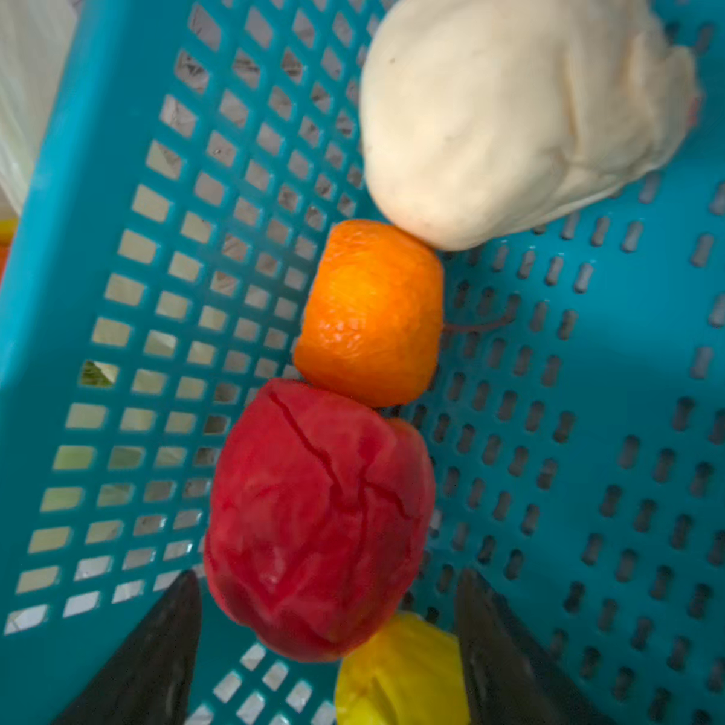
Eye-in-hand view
1. Of the gripper's left or right sides in the wrist camera view, which one has the beige ball?
A. right
B. left
A.
2. If the photo were mistakenly rotated 180 degrees and then flipped left-to-right, which side of centre would the beige ball be on, left or right?
A. left
B. right
B.
3. If the teal perforated basket @ (698,440) were pushed to the right in the image, would it end up nearer the photo's centre?
A. no
B. yes
A.
4. Should a planner that only sees the right half of the picture be able to grasp the teal perforated basket @ (698,440)?
A. no
B. yes
B.
